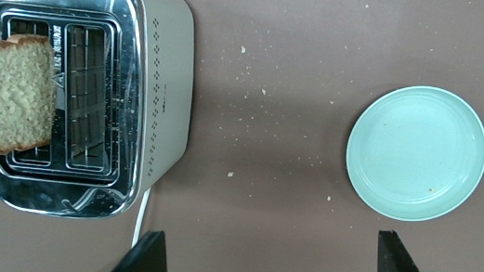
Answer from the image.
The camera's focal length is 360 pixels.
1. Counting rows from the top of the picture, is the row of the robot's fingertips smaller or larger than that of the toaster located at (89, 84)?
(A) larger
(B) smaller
A
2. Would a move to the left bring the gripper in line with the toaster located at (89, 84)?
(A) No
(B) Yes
B
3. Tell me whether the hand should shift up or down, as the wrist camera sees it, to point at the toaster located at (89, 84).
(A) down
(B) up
B
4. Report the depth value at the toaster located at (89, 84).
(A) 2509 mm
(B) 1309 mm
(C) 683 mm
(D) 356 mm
D
